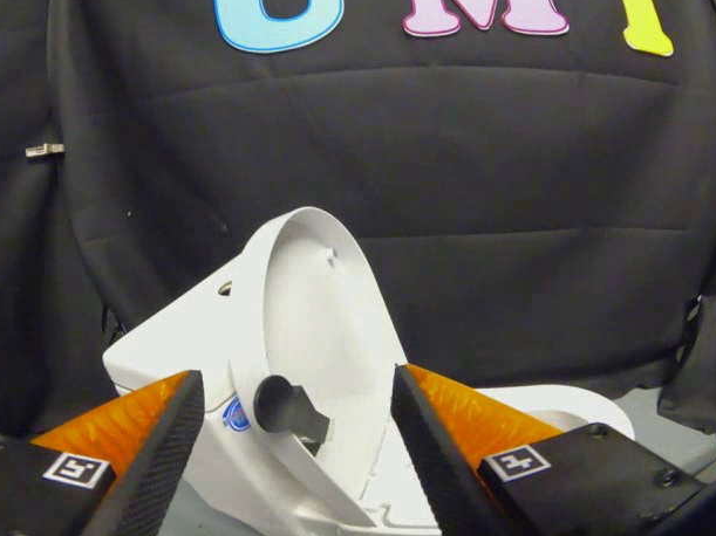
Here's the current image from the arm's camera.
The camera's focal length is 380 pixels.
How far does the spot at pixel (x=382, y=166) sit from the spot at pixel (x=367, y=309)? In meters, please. My estimate is 0.371 m.
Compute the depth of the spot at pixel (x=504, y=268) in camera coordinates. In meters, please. The camera is 0.821 m from the spot at pixel (x=504, y=268).
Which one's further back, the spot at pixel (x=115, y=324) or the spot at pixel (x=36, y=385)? The spot at pixel (x=115, y=324) is more distant.
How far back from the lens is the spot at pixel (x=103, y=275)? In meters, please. It's about 0.900 m away.
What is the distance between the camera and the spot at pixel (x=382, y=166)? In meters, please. About 0.748 m.
